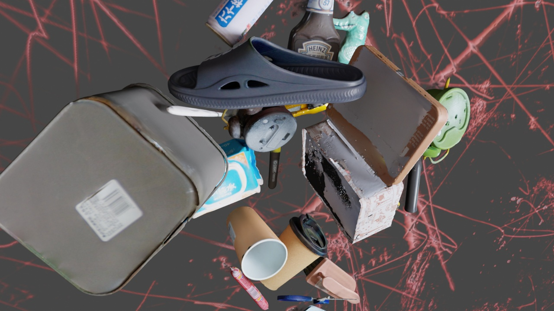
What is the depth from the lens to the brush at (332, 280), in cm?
84.2
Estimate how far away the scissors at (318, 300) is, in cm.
81.9
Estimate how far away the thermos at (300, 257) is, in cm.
75.3
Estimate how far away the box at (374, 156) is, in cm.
60.7
